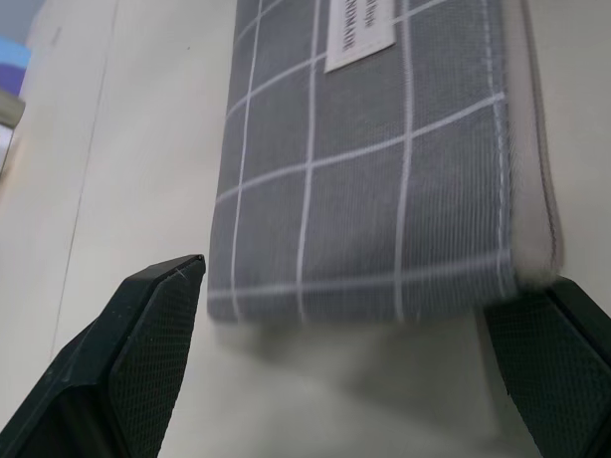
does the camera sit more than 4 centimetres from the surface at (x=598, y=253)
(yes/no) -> Yes
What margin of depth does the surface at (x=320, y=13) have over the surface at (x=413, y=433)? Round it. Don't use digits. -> Three centimetres
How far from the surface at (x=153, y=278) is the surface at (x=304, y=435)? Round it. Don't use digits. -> Seven centimetres
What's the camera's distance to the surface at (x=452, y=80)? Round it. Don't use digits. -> Nine centimetres
